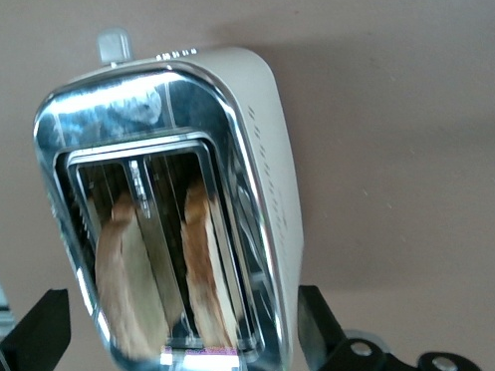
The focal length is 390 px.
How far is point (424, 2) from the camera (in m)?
0.33
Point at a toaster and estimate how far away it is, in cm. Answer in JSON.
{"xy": [163, 151], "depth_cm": 23.5}
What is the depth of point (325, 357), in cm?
11.4
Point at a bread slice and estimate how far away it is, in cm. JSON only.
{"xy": [210, 302], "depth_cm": 24.5}
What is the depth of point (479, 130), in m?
0.35
